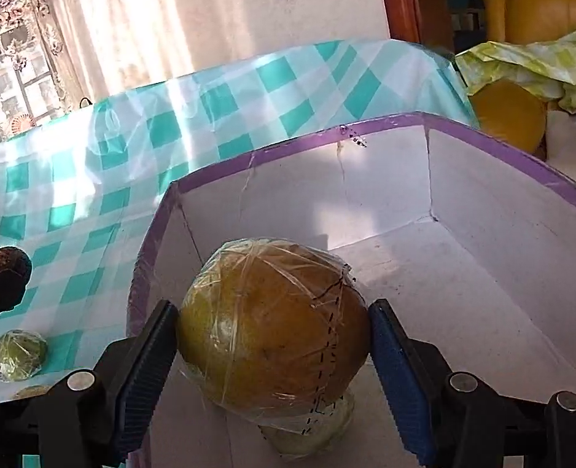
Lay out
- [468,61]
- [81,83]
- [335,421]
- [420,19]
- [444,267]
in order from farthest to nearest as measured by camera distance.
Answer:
[81,83], [468,61], [420,19], [444,267], [335,421]

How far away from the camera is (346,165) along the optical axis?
0.347 metres

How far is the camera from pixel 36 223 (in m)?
0.593

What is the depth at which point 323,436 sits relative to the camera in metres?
0.186

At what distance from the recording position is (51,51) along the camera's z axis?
3.689 ft

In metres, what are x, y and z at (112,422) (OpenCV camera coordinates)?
(-0.036, 0.040, 0.066)

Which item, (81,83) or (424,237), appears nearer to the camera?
(424,237)

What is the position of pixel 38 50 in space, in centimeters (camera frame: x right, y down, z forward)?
(-97.1, -70.5, 111.1)

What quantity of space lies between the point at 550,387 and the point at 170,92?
0.690 metres

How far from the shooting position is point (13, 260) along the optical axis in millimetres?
161

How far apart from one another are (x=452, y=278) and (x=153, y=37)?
3.883 ft

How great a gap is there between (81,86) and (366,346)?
1.499m

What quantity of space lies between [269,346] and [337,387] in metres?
0.026

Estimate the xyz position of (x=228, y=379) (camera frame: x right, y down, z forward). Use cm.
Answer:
(-1.6, 4.0, 9.9)

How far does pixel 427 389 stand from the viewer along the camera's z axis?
0.076 meters

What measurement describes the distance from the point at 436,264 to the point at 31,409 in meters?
0.324

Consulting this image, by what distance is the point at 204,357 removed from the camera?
0.334ft

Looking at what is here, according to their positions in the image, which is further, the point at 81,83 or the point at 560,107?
the point at 81,83

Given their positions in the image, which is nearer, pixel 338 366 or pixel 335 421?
pixel 338 366

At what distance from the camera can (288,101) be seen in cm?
60.3

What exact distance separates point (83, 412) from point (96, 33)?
1.260 m

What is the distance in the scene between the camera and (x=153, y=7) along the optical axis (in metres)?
1.039

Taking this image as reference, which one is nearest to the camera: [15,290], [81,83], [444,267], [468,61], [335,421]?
[15,290]
